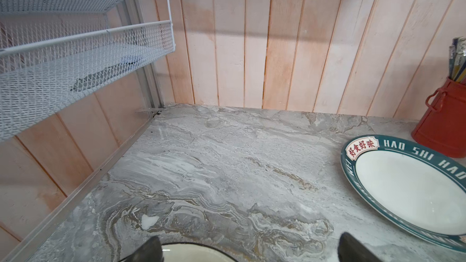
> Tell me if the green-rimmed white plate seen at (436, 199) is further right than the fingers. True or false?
true
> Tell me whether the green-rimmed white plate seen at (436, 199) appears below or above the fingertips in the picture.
above
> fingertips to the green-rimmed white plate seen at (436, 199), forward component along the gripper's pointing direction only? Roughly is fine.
5 in
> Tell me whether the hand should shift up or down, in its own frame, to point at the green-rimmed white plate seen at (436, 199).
down
